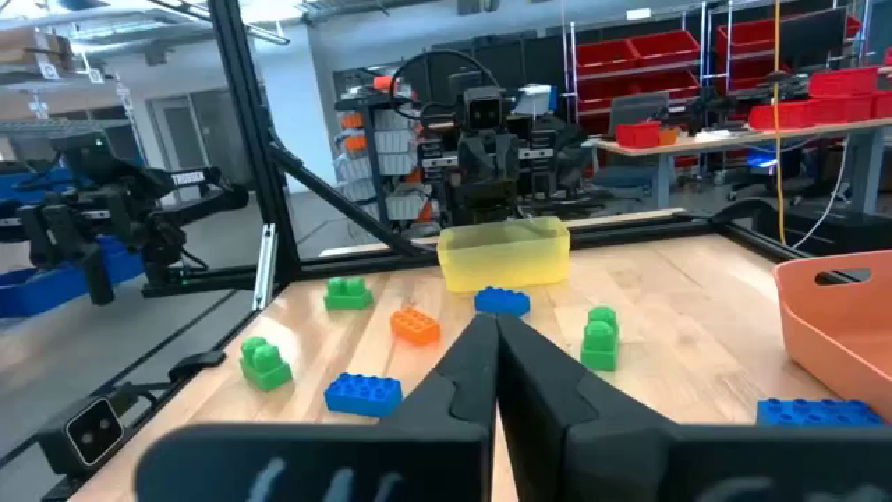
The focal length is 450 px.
Which vertical way does the arm shift, in its camera's picture, to aim straight at the blue block at (360, 395)?
Answer: Down, toward the blue block at (360, 395).
how far r the fingers from the orange block at (413, 326)
Answer: About 40.4 cm from the orange block at (413, 326).
Is the gap between the fingertips and the orange bin at (834, 314) smaller than 20 cm? Yes or no?
Answer: no
In the direction the gripper is pointing, how far off is the blue block at (360, 395)?
Answer: Roughly 23.1 cm ahead of the tips.
Is the blue block at (360, 395) located on the left relative to the gripper in this image? Yes or no?
Answer: yes
